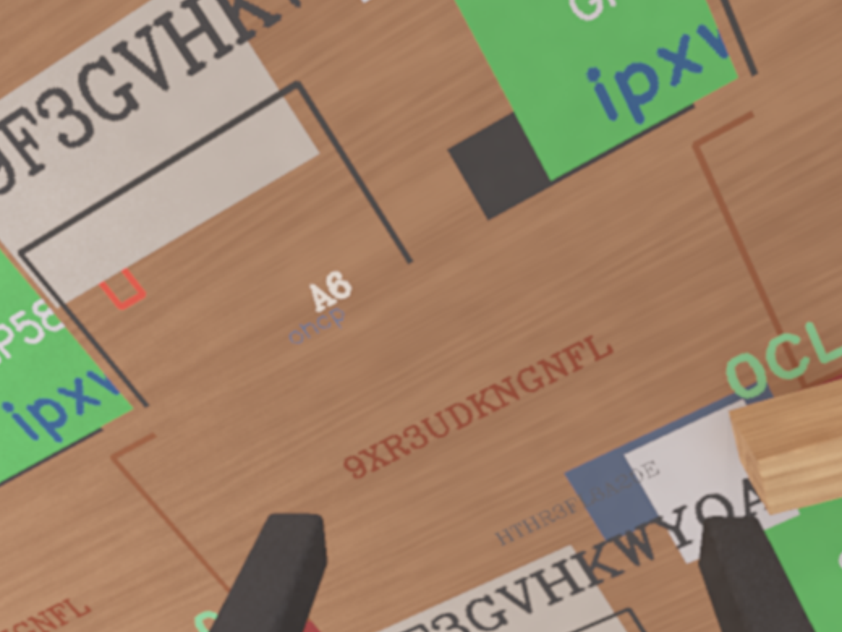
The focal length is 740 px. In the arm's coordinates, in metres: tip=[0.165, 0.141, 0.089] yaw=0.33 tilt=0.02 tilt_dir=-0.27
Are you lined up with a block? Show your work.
Block: at (815, 446)
Where the gripper would land: (507, 291)
Gap right in the image ≈ 0.101 m
Gap up in the image ≈ -0.042 m
Image right, in the arm's axes = (cos(yaw), sin(yaw)) = (cos(0.33), sin(0.33)) = (0.946, 0.324)
Image up, in the arm's axes = (-sin(yaw), cos(yaw)) = (-0.324, 0.946)
Move = gap right × image right + gap up × image up = 0.101 × (0.946, 0.324) + (-0.042) × (-0.324, 0.946) = (0.109, -0.007) m
Goal = tip + move = (0.165, 0.141) + (0.109, -0.007) = (0.274, 0.134) m
Distance to move = √(0.109² + (-0.007)²) = 0.109 m
Lined up (within 0.02 m)? 0.109 ≥ 0.02, so no
